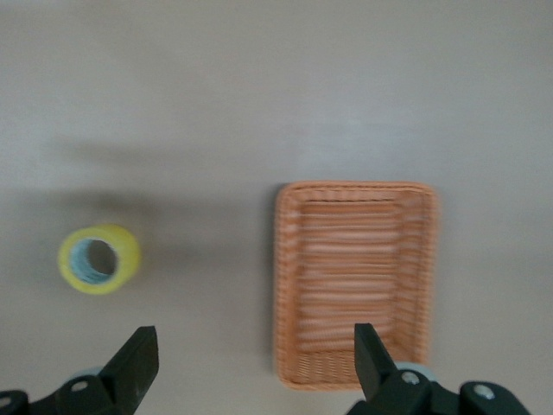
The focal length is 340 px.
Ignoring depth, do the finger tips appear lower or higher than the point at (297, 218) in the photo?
lower

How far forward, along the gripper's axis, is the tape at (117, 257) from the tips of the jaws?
0.355 metres

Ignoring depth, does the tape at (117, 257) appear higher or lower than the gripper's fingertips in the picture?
higher

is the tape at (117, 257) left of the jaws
yes

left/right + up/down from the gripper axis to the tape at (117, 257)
left 0.237 metres and down 0.057 metres

